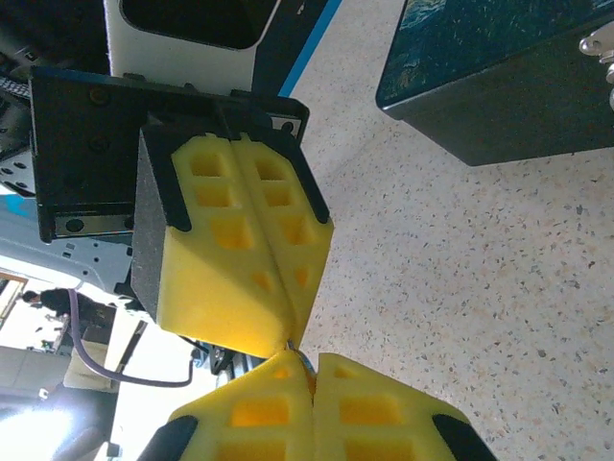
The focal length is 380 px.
What's the distance to the point at (307, 56) from the camera position? Answer in mm. Answer: roughly 675 mm
For my depth test, please say which of the point at (93, 254) and the point at (421, 350) is the farther object. Answer: the point at (93, 254)
Looking at this photo, what's the depth of the point at (300, 119)? Answer in mm. Answer: roughly 164 mm
